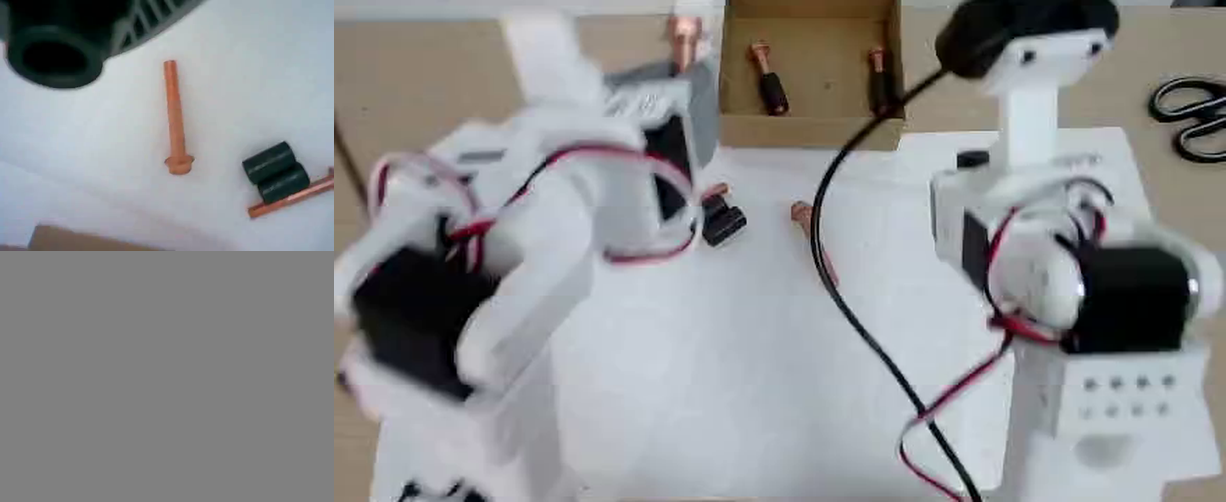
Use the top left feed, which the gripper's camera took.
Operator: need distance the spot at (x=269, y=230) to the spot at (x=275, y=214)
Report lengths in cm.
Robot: ~2.3 cm
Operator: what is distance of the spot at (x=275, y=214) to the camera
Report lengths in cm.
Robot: ~31.3 cm
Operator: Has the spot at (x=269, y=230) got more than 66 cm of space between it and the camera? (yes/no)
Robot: No
